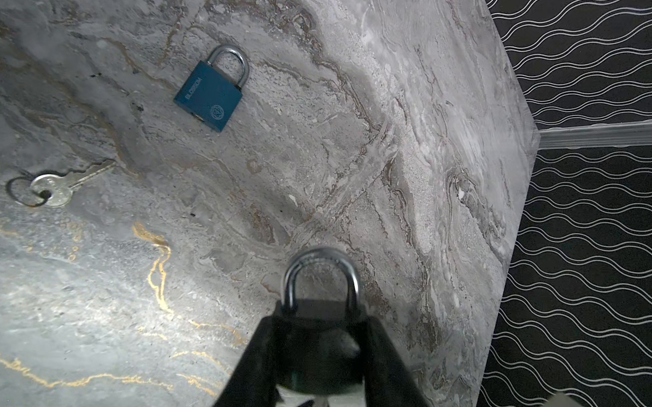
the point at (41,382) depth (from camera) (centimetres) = 16
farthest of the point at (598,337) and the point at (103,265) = point at (598,337)
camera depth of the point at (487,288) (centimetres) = 55
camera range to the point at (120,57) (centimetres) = 16
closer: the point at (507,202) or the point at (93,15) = point at (93,15)
